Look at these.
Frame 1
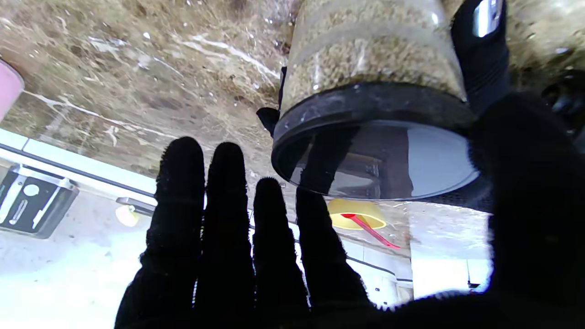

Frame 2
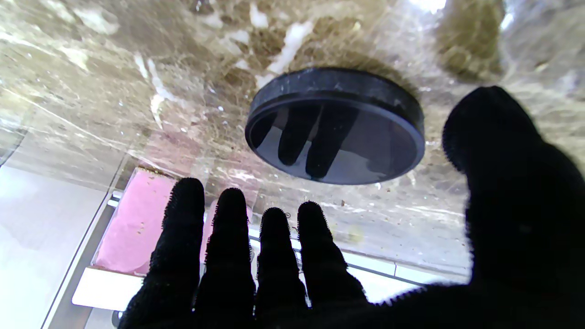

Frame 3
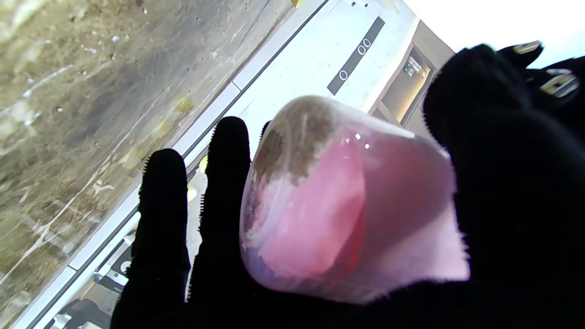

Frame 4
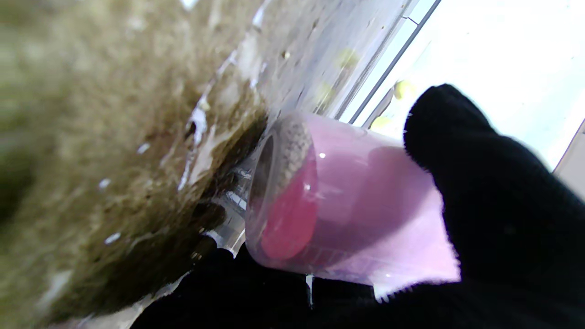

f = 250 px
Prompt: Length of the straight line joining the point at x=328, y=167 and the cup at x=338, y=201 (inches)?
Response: I'd say 0.4 inches.

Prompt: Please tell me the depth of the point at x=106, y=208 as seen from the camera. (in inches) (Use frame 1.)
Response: Its depth is about 19.9 inches.

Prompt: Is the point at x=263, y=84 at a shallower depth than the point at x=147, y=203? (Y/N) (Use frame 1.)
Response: Y

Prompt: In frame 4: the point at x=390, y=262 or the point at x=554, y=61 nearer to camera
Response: That's the point at x=390, y=262.

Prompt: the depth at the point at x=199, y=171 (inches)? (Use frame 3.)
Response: It's about 21.6 inches away.

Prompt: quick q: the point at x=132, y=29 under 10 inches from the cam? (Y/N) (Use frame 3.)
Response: Y

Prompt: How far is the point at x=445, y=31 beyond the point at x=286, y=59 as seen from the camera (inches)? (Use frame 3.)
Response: Approximately 12.0 inches.

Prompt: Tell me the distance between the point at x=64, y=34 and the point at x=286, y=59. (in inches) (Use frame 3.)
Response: Close to 24.3 inches.

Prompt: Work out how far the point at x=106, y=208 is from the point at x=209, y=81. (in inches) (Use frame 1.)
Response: Close to 17.7 inches.

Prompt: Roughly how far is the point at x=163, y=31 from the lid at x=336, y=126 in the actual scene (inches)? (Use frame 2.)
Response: They're about 3.1 inches apart.

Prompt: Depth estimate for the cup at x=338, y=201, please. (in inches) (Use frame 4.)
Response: Approximately 3.2 inches.

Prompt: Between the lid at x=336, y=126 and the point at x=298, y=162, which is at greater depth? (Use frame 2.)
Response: Probably the point at x=298, y=162.

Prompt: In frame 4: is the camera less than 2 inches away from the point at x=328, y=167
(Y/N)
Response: N

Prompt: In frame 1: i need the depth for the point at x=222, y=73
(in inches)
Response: Close to 7.9 inches.

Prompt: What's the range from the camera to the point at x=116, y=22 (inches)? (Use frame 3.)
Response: Somewhere near 5.1 inches.

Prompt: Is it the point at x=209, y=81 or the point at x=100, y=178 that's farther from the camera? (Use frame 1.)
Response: The point at x=100, y=178 sits farther back.

